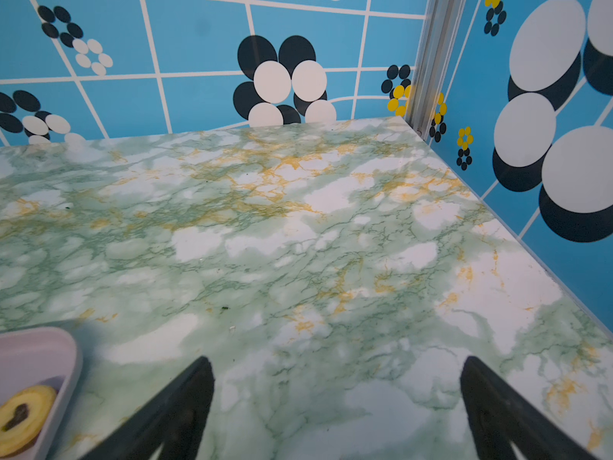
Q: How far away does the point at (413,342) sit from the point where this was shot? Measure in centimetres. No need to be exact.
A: 18 cm.
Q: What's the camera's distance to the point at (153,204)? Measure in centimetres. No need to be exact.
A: 30 cm.
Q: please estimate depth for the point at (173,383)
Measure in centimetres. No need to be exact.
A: 9 cm.
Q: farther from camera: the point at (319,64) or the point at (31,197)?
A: The point at (319,64).
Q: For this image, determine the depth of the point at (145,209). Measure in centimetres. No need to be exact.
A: 29 cm.
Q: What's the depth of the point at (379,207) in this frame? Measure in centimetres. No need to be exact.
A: 28 cm.
